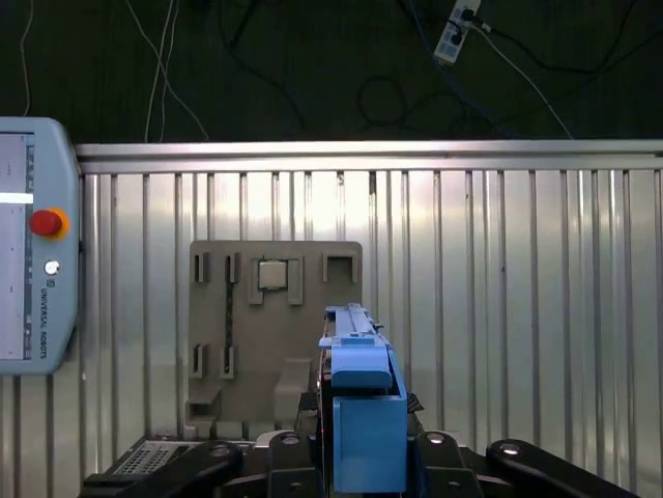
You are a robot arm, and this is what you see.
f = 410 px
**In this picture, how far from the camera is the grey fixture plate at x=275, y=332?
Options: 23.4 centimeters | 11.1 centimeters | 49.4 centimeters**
49.4 centimeters

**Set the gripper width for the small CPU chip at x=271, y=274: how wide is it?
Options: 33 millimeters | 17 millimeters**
33 millimeters

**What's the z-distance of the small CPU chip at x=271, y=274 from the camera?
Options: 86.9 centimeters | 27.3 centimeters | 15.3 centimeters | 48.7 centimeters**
48.7 centimeters

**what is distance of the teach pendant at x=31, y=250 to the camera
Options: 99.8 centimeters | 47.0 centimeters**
47.0 centimeters

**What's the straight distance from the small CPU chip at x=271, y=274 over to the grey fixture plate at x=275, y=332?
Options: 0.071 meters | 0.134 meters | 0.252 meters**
0.071 meters

